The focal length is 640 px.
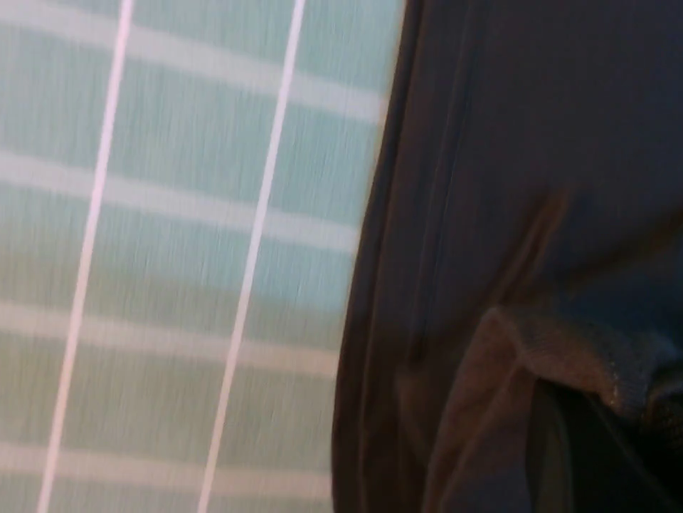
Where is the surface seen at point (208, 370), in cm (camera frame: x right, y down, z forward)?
(-4.2, 3.6, 20.5)

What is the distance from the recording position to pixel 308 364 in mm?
212

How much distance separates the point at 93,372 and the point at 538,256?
15.2 centimetres

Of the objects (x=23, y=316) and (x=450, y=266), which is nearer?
(x=23, y=316)

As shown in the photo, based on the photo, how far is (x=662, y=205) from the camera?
23.3 cm

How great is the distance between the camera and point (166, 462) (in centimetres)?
20.6

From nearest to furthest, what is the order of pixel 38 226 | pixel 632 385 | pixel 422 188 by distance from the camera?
pixel 632 385 → pixel 38 226 → pixel 422 188

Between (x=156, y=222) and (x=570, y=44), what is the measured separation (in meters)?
0.149

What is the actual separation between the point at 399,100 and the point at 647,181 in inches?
3.84

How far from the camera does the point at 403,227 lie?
0.216m

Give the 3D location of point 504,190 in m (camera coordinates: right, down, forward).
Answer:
(0.057, -0.023, 0.223)

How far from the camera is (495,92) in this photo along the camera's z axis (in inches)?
8.56

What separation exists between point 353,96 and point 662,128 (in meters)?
0.115

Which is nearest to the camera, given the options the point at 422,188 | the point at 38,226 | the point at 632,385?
the point at 632,385

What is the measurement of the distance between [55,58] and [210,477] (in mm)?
135

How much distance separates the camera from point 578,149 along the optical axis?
0.225m

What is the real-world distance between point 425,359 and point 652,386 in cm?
11.9

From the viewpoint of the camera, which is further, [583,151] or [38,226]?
[583,151]

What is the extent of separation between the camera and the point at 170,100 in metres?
0.189

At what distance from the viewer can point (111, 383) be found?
199mm

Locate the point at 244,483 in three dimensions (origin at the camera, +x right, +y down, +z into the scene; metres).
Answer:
(-0.032, 0.075, 0.213)

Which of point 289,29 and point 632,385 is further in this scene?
point 289,29

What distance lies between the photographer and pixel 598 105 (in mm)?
224
